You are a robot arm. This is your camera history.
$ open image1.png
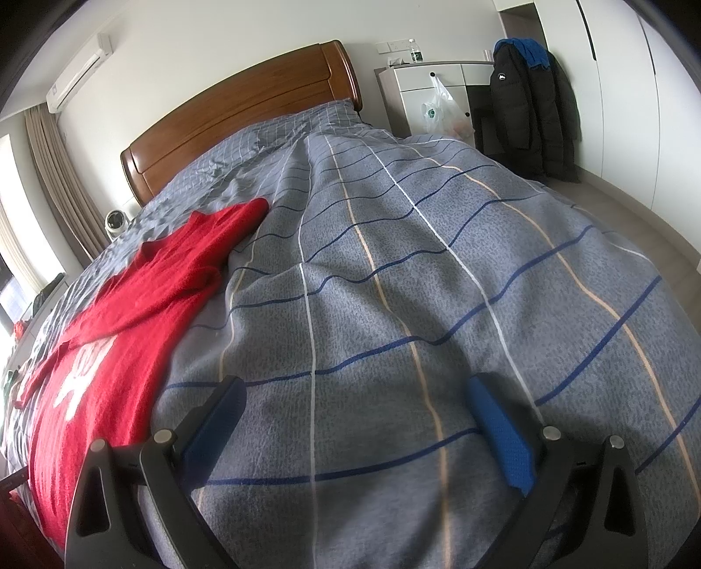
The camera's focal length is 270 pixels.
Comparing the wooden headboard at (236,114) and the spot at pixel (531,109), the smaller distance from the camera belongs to the spot at pixel (531,109).
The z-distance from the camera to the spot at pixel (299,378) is 11.7 cm.
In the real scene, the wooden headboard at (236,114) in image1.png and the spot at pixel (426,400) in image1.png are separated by 183.8 cm, point to point.
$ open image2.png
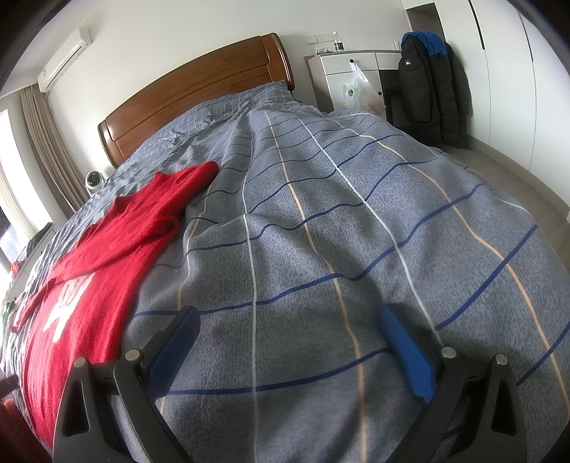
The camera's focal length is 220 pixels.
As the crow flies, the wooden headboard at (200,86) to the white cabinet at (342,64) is 104.4 cm.
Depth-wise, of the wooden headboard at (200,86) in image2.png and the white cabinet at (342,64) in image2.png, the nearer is the white cabinet.
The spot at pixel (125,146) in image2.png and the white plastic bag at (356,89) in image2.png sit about 191.2 cm from each other.
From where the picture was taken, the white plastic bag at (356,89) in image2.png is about 110.2 cm away.
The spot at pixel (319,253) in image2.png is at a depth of 12.3 cm.
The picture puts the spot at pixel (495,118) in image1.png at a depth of 114.5 cm.
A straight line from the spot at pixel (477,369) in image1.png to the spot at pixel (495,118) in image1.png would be 169.3 cm long.
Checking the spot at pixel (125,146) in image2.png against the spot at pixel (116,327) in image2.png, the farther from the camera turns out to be the spot at pixel (125,146) in image2.png.
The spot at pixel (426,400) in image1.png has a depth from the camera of 9.2 cm.
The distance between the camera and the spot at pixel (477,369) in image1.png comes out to 9.7 cm.
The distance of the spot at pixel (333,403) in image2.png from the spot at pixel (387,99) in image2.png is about 173.0 cm.
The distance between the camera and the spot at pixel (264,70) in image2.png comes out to 126.5 cm.
